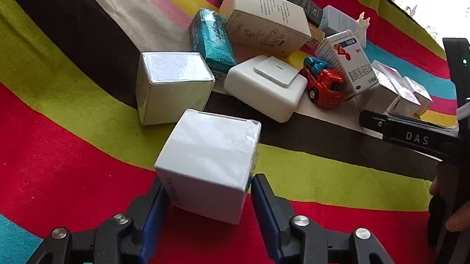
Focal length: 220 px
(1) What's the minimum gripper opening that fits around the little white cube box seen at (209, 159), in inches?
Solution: My estimate is 1.6 in.
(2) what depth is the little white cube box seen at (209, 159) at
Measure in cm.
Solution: The camera is 9.2 cm from the little white cube box seen at (209, 159).
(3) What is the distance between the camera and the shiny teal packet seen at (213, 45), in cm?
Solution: Somewhere near 17.3 cm.
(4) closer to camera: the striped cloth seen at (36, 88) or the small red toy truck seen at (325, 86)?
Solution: The striped cloth is in front.
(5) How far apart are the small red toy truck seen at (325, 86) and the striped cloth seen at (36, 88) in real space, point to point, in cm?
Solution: About 23.5 cm apart.
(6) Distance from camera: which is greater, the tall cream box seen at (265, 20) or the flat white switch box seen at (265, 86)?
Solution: The tall cream box, it's more distant.
